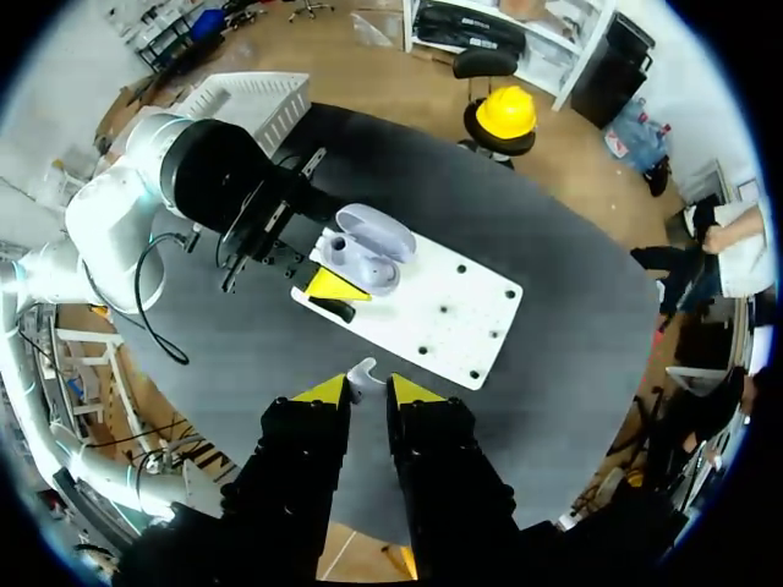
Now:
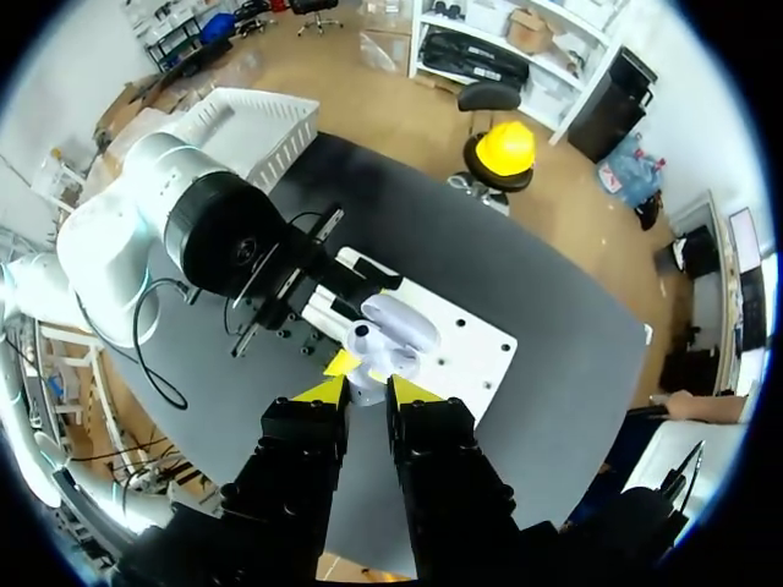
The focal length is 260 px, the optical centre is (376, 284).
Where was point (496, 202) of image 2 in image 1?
[500, 164]
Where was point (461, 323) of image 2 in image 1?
[462, 269]
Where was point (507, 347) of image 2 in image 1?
[512, 294]
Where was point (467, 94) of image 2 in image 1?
[462, 61]
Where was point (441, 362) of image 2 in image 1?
[443, 309]
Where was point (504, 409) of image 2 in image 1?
[512, 361]
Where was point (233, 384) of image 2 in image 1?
[239, 348]
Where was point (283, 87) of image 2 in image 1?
[279, 71]
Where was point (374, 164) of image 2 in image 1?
[369, 126]
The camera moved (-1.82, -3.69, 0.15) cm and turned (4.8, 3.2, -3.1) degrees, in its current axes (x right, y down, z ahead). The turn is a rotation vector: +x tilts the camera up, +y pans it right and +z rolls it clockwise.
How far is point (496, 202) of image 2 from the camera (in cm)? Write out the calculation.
In image 1: (500, 164)
Lens distortion: too large to triangulate
Estimated depth ≈ 122.0 cm
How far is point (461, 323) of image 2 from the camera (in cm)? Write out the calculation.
In image 1: (462, 269)
Lens distortion: small
Corrected for the turn = (462, 269) rotated by (-4.8, -3.2, 3.1) degrees = (446, 295)
Parallax in y = 295 − 323 = -28 px
Pixels from centre = 295 − 284 = 11 px
Depth = (focal length × move down − pixels from centre × move ahead) ÷ parallax = (260 × (-3.69) − 11 × 0.15) ÷ (-28) = (-959.4 − 1.65) ÷ (-28) = -961.05 ÷ (-28) = 34.3 cm
